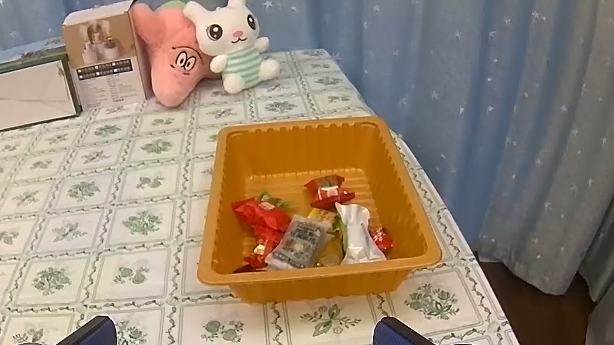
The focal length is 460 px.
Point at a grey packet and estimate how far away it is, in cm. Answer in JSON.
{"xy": [298, 244], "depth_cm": 45.5}
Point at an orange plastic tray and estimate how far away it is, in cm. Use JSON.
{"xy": [403, 183], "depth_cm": 45.2}
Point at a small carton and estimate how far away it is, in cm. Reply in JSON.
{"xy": [106, 62], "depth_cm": 78.1}
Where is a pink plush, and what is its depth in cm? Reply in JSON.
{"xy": [170, 55], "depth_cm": 78.8}
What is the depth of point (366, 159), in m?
0.572
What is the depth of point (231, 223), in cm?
47.9
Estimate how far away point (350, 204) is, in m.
0.488
